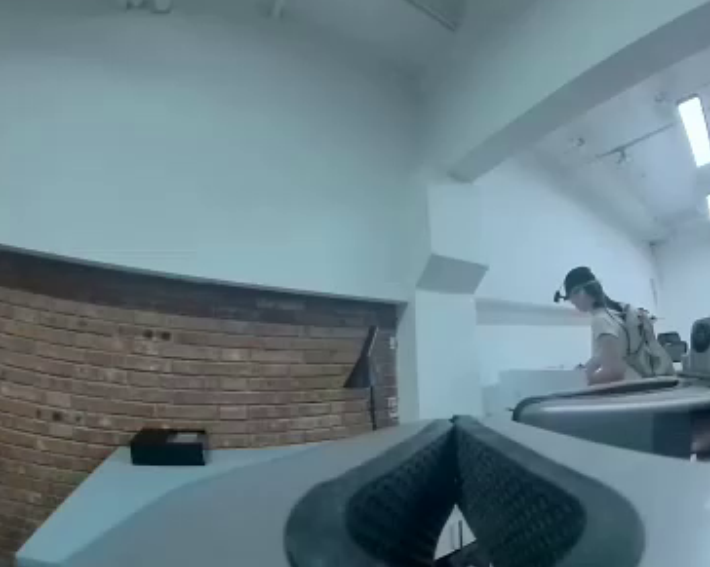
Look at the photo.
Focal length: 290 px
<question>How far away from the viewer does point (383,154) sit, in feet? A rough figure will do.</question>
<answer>5</answer>
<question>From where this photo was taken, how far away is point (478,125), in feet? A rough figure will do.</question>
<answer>4</answer>
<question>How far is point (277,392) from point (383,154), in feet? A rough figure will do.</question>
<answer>4</answer>
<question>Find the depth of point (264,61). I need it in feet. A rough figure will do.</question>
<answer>5</answer>
